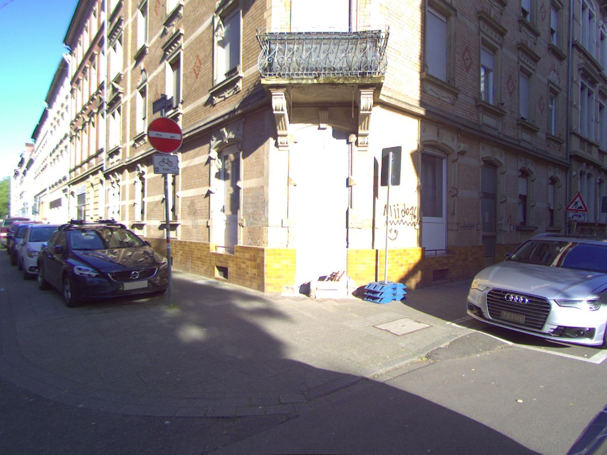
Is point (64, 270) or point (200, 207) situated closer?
point (64, 270)

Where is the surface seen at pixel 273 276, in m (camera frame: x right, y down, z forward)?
(-0.63, 1.00, 7.96)

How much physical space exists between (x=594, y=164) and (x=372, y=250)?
1556cm

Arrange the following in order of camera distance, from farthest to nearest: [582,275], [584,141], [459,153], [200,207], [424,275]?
[584,141] → [200,207] → [459,153] → [424,275] → [582,275]

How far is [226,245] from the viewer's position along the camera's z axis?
9.71m

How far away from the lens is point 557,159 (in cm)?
1417

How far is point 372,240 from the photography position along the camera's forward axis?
7.91 m

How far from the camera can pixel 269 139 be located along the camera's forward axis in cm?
810

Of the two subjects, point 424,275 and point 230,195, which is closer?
point 424,275

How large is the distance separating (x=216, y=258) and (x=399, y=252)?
4.71 meters

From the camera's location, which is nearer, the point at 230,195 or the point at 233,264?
the point at 233,264

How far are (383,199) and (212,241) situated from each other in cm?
478

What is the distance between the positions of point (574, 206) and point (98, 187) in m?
23.7

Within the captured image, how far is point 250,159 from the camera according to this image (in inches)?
339

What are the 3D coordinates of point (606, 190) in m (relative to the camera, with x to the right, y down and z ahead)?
(15.96, -1.86, 19.56)

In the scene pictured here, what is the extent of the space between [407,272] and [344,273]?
1557mm

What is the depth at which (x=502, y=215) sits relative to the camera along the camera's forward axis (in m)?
11.7

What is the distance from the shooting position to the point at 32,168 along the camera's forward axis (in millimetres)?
58724

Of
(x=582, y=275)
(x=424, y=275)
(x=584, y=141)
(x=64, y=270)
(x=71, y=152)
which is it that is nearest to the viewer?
(x=582, y=275)

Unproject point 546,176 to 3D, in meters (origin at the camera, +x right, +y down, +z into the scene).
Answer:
(9.07, -1.81, 13.89)

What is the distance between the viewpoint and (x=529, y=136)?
1282 cm

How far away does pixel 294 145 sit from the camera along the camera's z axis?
802cm

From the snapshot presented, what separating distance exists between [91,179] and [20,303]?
712 inches
